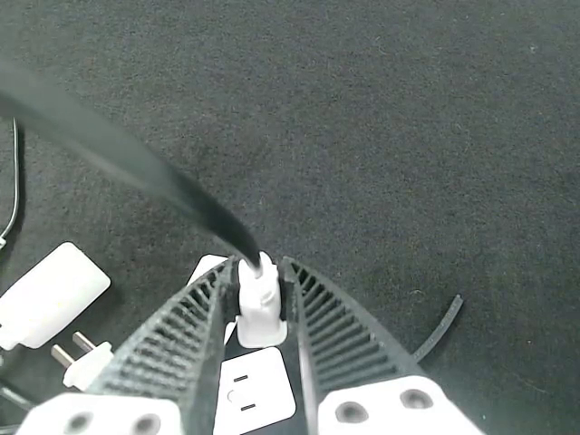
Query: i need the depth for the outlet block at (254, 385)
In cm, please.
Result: Maybe 18.8 cm.
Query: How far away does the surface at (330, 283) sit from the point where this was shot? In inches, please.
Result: The surface at (330, 283) sits about 4.5 in away.
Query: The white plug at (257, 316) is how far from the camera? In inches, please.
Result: Somewhere near 4.7 in.
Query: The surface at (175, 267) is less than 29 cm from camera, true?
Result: yes
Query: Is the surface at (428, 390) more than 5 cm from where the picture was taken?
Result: yes
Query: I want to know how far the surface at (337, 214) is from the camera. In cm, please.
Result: Maybe 23.1 cm.
